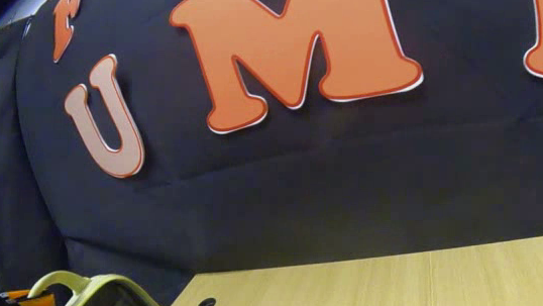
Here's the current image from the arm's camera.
depth of point (336,223)
(in centimetres) Return JSON. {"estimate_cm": 58.6}
What's the range from the camera to point (118,235)? (in centimetres) Return JSON. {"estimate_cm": 81.1}
distance camera point (343,253)
(in centimetres) Return JSON. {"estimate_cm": 61.6}
Point (395,142) and point (364,23): which one is nearer to the camera? Return JSON. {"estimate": "point (364,23)"}
Let me know the depth of point (194,76). (in centimetres) Return JSON. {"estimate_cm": 53.6}
Point (412,12) is how far from the camera? (in centimetres) Return JSON. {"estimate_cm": 38.7}
